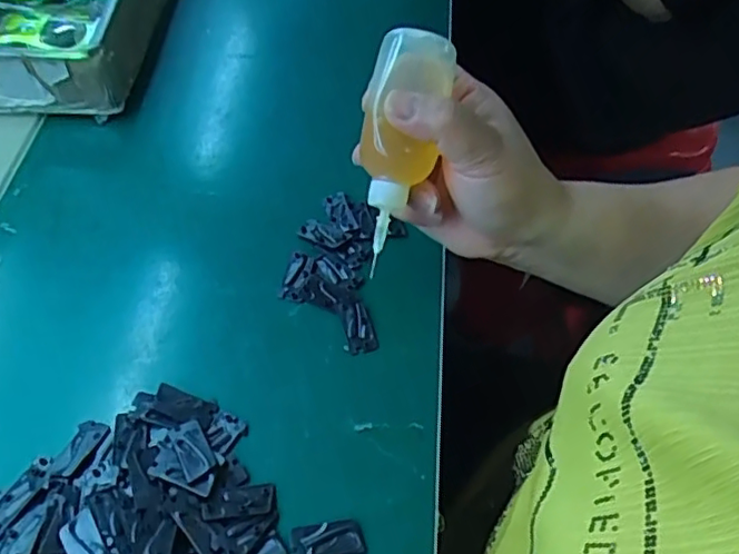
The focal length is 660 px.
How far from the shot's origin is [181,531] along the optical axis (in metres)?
0.314

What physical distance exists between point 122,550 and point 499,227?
23.9cm

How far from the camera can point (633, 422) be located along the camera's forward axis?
0.764ft

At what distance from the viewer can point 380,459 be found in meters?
0.349

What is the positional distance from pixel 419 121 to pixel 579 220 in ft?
0.375

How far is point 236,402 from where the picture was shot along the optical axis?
1.185ft

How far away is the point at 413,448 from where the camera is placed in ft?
1.156

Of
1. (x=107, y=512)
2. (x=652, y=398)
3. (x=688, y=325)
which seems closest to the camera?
(x=652, y=398)

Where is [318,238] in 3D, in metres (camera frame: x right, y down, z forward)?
(-0.032, -0.025, 0.423)

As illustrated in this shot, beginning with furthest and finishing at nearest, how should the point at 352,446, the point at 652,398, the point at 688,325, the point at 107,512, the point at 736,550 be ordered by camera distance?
the point at 352,446, the point at 107,512, the point at 688,325, the point at 652,398, the point at 736,550

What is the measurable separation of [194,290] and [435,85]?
192 mm

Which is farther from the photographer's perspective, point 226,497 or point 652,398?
point 226,497

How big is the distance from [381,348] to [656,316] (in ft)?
0.525

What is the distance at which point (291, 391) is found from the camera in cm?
36.9

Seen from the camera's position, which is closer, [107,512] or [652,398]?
[652,398]

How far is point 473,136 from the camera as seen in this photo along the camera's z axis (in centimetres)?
31.9

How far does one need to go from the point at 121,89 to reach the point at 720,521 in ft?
1.491

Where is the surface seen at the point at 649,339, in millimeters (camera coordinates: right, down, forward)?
(113, 25, 267)

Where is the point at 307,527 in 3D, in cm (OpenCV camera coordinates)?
(-3.0, 12.3, 32.5)

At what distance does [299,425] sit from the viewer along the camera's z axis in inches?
14.05

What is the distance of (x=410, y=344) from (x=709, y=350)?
0.175 m

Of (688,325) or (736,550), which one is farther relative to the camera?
(688,325)

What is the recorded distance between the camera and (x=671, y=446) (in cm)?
21.2
